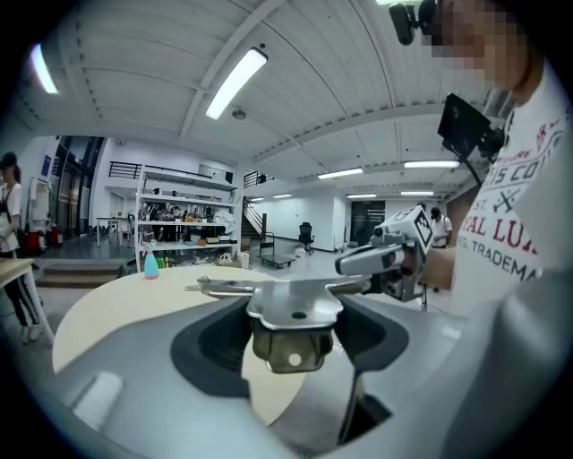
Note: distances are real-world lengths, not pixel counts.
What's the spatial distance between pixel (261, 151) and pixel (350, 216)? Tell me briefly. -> Looks like 4.41 m.
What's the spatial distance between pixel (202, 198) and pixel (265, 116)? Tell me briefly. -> Looks like 1.86 m.
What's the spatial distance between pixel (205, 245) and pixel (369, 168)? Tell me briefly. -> Looks like 4.44 m.
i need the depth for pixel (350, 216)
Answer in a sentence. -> The camera is 5.54 m from pixel (350, 216).
